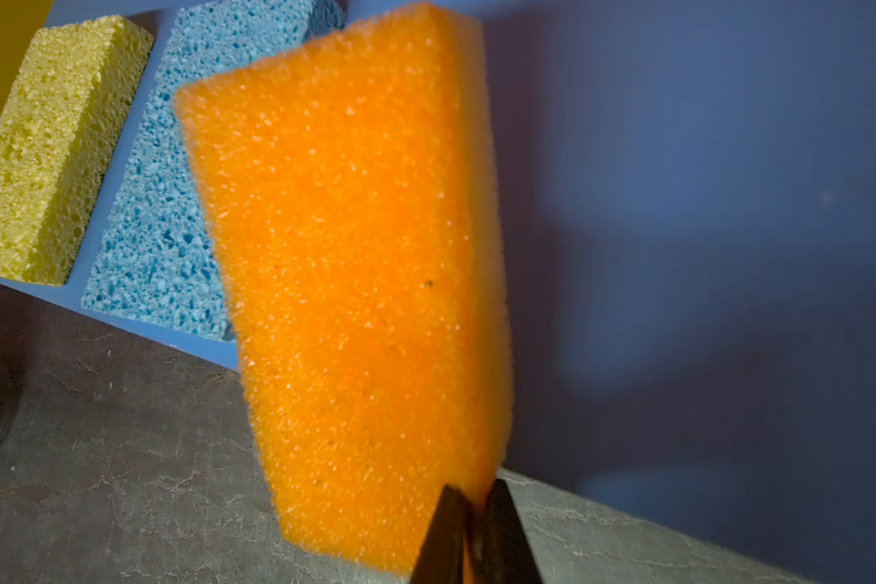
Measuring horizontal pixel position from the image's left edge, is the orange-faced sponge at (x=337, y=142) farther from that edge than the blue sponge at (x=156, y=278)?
Yes.
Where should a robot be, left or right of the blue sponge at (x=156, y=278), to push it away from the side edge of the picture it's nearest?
Left.
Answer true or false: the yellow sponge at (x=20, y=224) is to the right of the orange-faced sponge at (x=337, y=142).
False.
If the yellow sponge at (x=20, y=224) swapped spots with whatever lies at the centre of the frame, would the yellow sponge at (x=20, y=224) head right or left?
Right.
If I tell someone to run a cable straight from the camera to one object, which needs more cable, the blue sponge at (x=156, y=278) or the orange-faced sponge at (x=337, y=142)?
The blue sponge.
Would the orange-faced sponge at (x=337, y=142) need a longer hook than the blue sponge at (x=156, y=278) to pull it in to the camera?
No.
